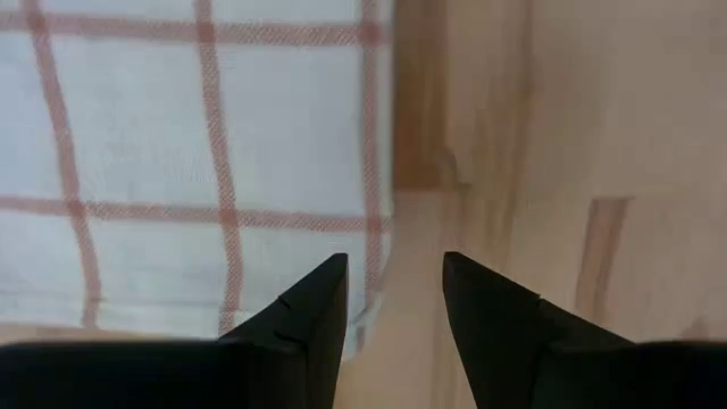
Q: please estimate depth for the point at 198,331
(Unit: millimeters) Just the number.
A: 164
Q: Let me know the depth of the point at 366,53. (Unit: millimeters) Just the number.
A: 130
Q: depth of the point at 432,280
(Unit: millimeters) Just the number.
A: 163
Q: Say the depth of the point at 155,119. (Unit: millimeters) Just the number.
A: 138
